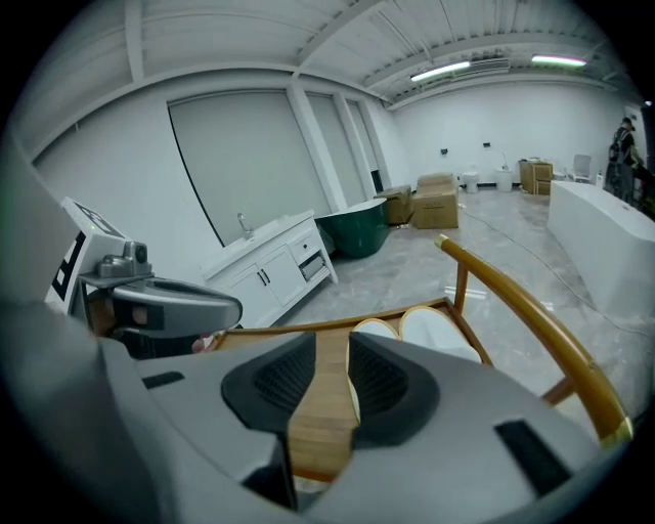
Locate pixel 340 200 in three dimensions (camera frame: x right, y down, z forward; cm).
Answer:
(11.1, -87.6, 222.9)

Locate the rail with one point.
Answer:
(522, 306)

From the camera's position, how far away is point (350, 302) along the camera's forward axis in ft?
4.287

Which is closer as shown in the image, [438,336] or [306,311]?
[438,336]

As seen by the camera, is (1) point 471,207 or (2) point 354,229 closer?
(2) point 354,229

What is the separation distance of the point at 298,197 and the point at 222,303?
2023mm

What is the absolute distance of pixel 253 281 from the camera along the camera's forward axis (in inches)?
40.99

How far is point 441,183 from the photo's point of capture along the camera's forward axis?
5.879 feet

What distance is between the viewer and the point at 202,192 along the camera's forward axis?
115.5cm

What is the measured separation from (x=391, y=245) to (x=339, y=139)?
2.019 m

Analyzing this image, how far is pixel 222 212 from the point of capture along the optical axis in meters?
1.318

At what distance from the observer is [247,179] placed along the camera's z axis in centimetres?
144.6

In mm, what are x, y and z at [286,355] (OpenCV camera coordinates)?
(-26, 54, 75)

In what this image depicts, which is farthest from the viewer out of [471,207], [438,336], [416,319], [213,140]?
[471,207]

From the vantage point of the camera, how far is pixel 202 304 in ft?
0.293

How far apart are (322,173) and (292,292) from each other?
169.4 centimetres

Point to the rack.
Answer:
[325,409]

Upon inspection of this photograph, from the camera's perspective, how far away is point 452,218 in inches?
65.41

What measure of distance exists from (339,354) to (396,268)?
1.357 metres
